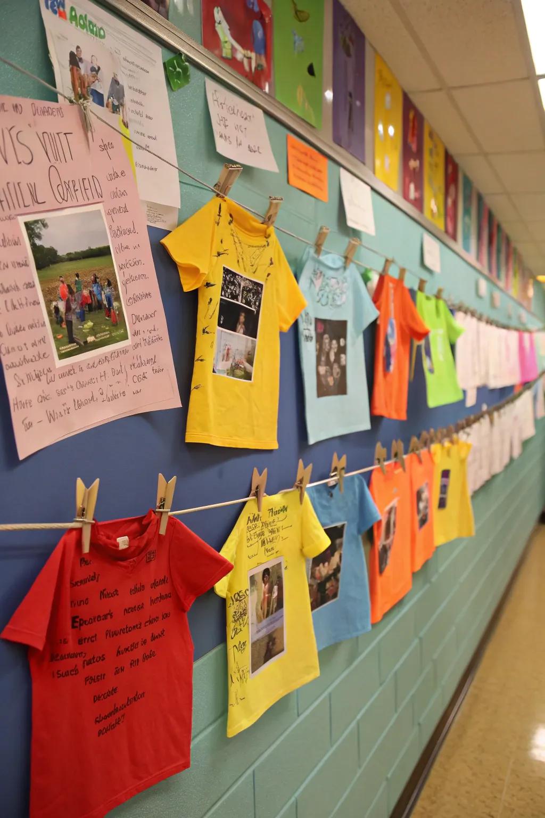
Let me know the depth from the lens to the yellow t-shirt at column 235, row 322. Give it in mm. The depth is 998 millimetres.
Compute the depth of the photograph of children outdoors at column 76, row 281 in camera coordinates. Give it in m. Looks like 0.804 metres.
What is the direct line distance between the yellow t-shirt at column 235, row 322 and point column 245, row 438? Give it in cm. About 14.4 centimetres.
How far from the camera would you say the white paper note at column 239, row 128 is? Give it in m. I'd estimate 1.033 metres.
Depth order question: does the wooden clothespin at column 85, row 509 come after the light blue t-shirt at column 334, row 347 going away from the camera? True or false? false
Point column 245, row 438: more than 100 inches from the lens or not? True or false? false
